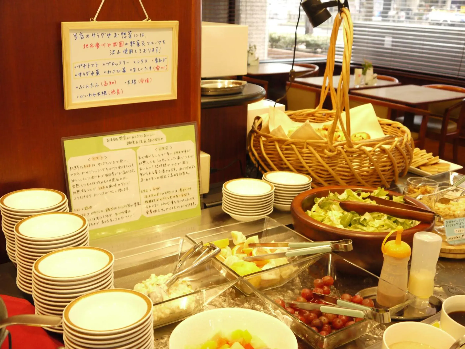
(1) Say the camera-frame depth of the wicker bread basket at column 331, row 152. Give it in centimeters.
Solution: 200.0cm
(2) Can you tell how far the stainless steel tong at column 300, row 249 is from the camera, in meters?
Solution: 1.628m
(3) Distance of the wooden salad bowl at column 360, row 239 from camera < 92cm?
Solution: no
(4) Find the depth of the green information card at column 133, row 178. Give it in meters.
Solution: 1.788m
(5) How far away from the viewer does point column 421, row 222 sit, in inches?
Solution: 67.5in
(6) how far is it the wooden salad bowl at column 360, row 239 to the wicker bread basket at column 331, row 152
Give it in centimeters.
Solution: 41.3cm
